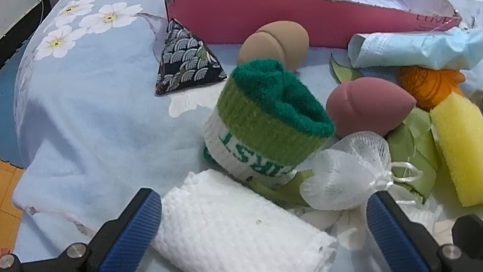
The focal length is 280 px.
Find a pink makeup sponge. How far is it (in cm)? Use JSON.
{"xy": [365, 106], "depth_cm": 14.5}
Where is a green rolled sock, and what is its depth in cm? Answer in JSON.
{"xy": [268, 122], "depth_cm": 11.4}
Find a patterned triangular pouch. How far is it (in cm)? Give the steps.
Pixel: (188, 65)
Edge pixels: (176, 20), (191, 88)
Span in the image = √((191 − 176)² + (88 − 20)²) = 70 px
True span ≈ 4.8 cm
Distance from the camera = focal length × true span ÷ span in the image = 280 × 4.8 ÷ 70 = 19.2 cm
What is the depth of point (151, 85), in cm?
18.7
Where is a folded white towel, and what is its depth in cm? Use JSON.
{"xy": [245, 253], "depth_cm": 9.0}
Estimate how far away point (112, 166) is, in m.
0.14
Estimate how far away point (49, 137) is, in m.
0.15
